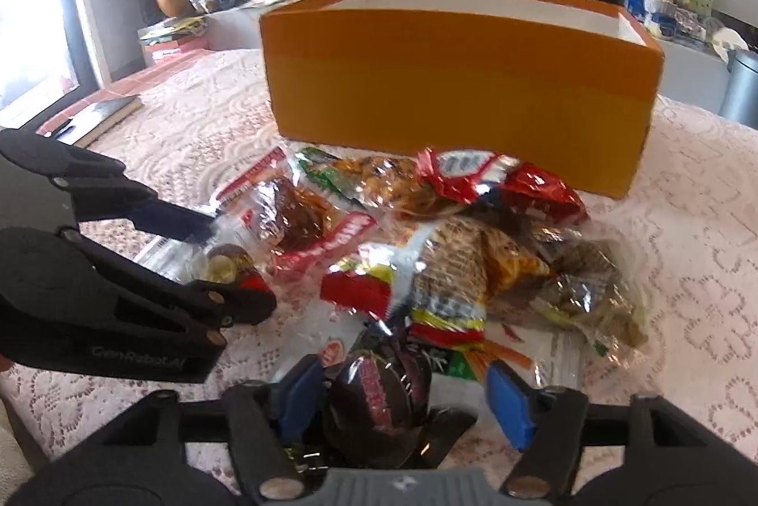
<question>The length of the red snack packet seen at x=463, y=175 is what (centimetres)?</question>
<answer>7.9 cm.</answer>
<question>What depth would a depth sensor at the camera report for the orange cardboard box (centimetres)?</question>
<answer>23.6 cm.</answer>
